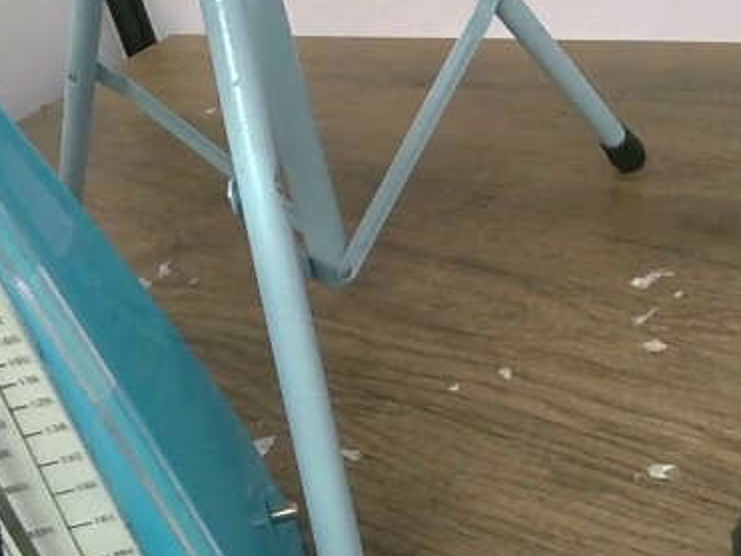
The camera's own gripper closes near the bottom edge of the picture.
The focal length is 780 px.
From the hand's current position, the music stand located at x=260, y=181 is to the left.
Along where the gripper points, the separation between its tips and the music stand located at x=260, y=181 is 136 millimeters.
